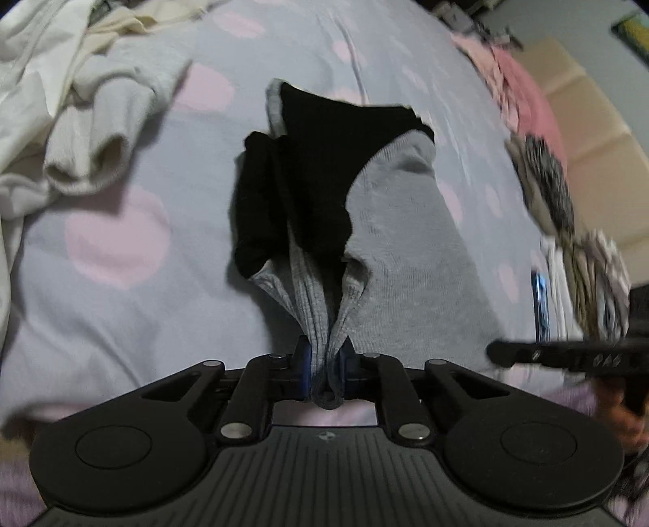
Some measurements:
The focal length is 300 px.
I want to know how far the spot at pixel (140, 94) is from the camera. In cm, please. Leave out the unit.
13.1
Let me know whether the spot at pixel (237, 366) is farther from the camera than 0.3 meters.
No
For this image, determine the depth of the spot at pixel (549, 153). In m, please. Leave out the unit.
0.637
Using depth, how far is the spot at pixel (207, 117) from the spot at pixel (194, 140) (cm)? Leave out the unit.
2.7
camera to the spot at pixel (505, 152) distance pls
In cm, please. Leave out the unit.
66.1
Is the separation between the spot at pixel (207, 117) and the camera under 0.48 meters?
Yes
